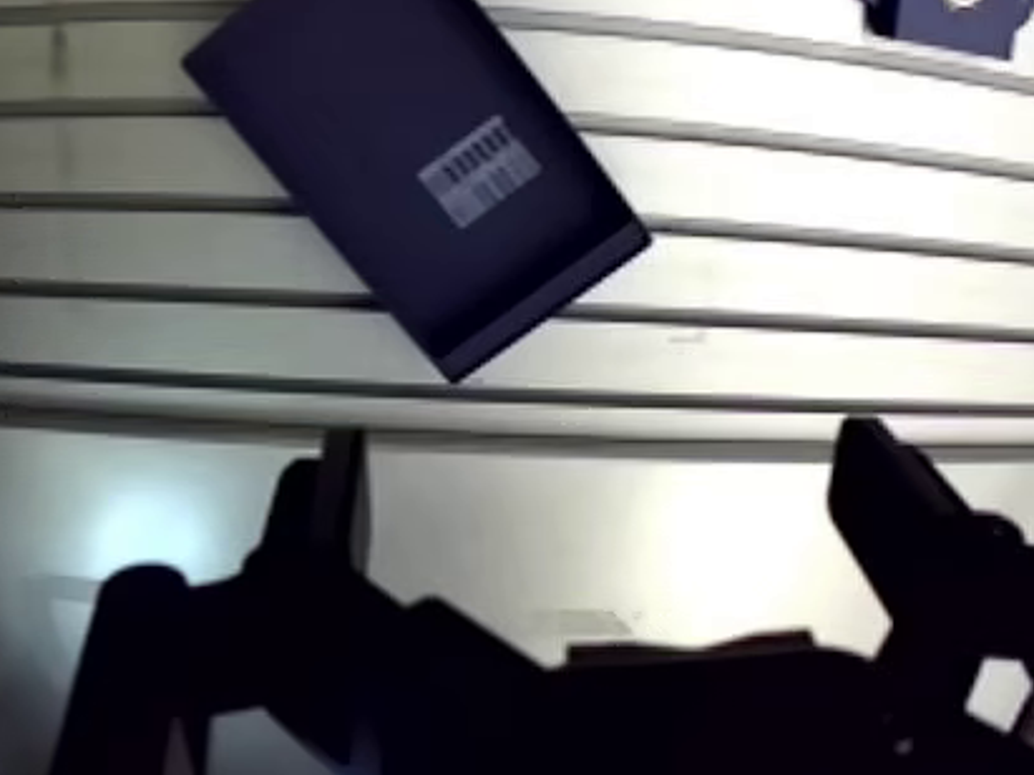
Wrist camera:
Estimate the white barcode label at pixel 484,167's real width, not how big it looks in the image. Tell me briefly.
Maybe 5cm.
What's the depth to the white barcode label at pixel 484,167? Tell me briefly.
47cm or so.
